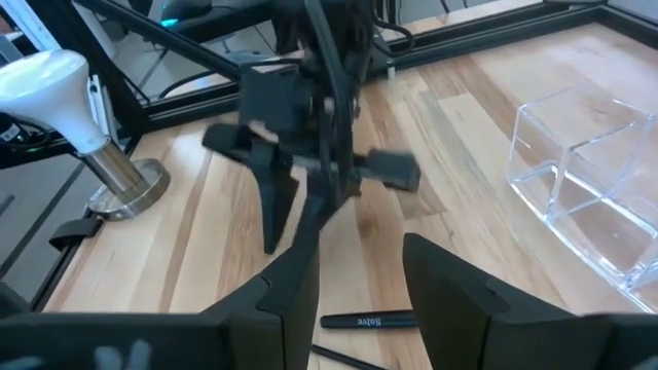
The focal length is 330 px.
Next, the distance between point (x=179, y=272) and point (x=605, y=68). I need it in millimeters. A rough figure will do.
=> 533 millimeters
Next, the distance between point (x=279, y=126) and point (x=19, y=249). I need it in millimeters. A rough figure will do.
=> 409 millimeters
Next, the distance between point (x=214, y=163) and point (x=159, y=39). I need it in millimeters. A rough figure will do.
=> 189 millimeters
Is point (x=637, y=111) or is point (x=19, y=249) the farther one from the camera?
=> point (x=19, y=249)
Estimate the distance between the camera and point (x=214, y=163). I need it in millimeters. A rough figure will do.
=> 435 millimeters
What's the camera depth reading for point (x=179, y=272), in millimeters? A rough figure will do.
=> 317 millimeters
